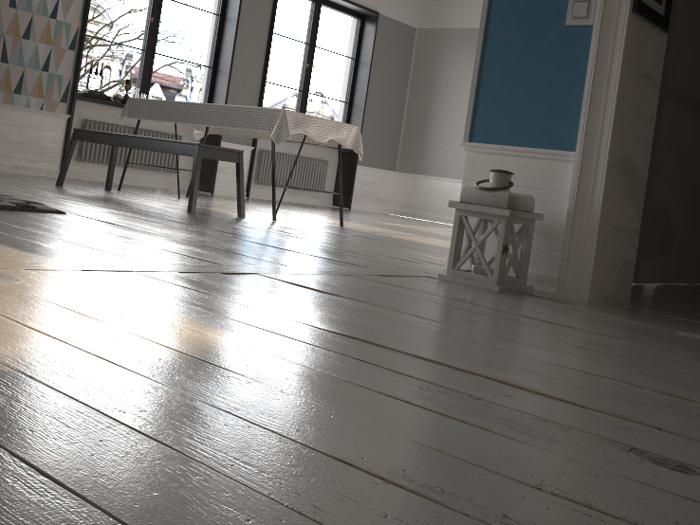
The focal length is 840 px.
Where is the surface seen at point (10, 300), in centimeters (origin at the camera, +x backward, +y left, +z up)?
(-174, 69, -8)

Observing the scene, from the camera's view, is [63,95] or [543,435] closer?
[543,435]

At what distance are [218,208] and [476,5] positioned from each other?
579cm

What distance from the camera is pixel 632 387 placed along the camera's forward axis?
5.75 ft

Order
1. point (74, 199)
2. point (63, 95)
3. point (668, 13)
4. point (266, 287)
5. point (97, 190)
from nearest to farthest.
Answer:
point (266, 287) < point (668, 13) < point (74, 199) < point (97, 190) < point (63, 95)

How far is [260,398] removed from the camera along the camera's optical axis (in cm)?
127

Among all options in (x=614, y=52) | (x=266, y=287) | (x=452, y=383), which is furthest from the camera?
(x=614, y=52)

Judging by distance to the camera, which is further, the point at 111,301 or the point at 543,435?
the point at 111,301

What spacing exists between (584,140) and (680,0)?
1980 mm

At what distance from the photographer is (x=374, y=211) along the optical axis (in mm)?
11357

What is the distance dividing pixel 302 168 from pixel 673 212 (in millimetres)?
6068

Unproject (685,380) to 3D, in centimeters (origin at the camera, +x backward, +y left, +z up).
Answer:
(-192, -76, -27)

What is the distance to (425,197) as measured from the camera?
37.0 ft

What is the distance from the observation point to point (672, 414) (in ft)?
5.05

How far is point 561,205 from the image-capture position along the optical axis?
343 centimetres

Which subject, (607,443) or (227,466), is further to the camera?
(607,443)

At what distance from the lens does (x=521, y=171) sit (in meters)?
3.56

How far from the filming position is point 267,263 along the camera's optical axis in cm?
310

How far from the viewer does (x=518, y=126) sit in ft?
11.7

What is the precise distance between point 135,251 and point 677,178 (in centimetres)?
352

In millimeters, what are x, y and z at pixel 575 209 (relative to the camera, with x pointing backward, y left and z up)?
(-3348, -908, 211)

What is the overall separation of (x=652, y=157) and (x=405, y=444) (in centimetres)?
402

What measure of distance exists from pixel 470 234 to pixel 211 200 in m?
4.83
